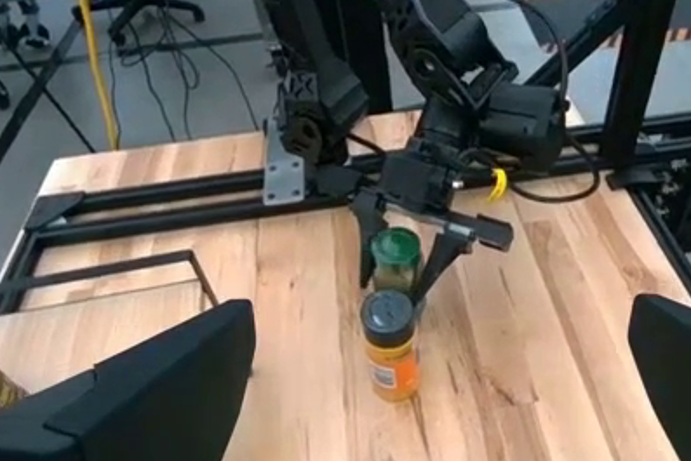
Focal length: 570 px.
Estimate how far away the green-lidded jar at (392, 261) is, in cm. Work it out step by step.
Real size ~ 4.1 cm
Opposite edges: (375, 261), (420, 261)
Size in pixels = 420 - 375 = 45 px
Depth = focal length * real size / size in pixels = 570 * 4.1 / 45 = 51.9 cm
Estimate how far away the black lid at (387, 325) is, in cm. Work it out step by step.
Real size ~ 4.5 cm
Opposite edges: (387, 291), (387, 347)
Size in pixels = 347 - 291 = 56 px
Depth = focal length * real size / size in pixels = 570 * 4.5 / 56 = 45.8 cm
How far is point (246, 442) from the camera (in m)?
0.506
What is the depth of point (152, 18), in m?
2.807
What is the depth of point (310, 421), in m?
0.515
